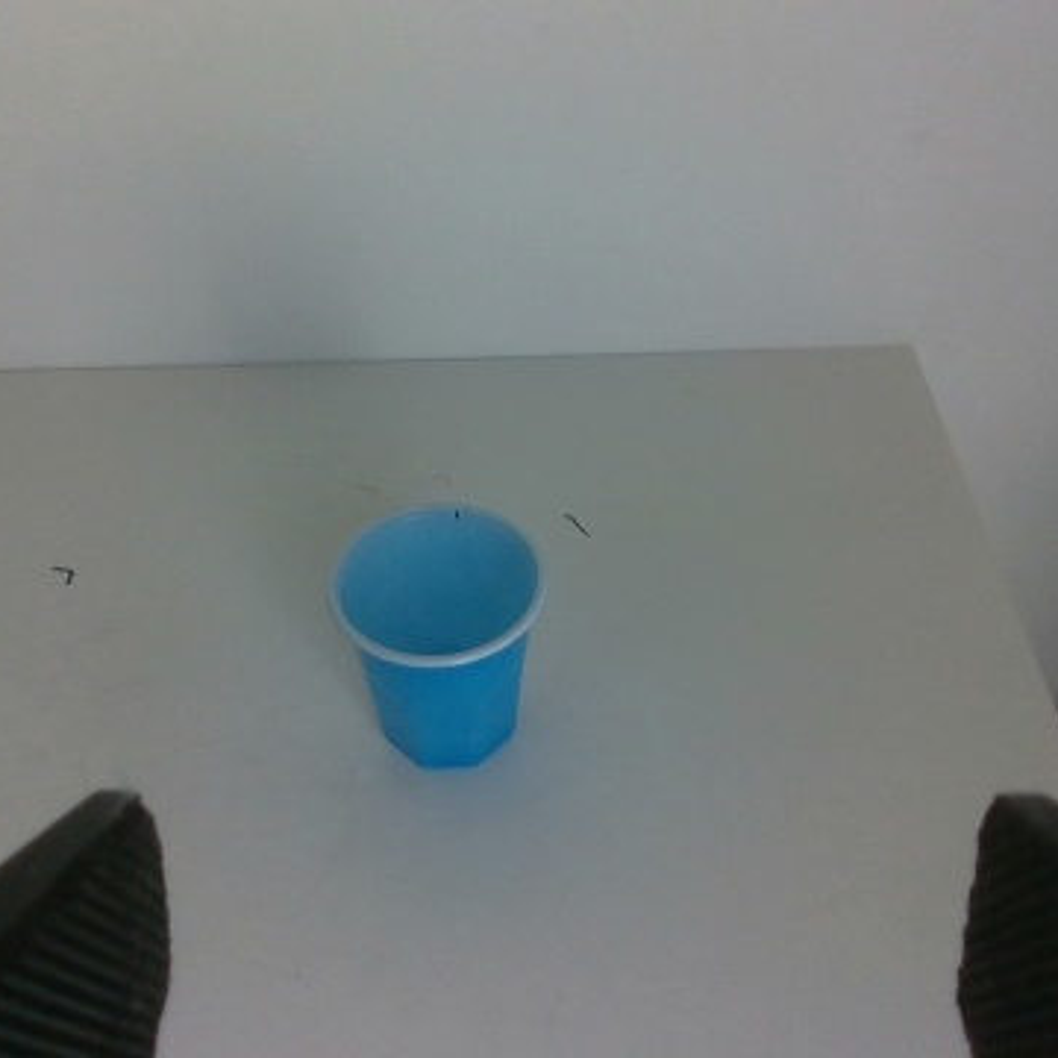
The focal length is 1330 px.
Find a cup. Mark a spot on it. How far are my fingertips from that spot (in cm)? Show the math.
Where the fingertips would meet: at (577, 880), depth ≈ 11.9 cm
Cup: at (439, 571), depth ≈ 46.7 cm
Ahead = object depth - fingertip depth = 46.7 - 11.9 = 34.8 cm
Right of the fingertips ≈ -2.9 cm
Down from the fingertips ≈ -1.6 cm
Total distance = √(ahead² + right² + down²) = √(34.8² + (-2.9)² + (-1.6)²) = 35.0 cm
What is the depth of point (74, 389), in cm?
62.3
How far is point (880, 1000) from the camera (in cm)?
41.1
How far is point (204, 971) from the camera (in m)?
0.424
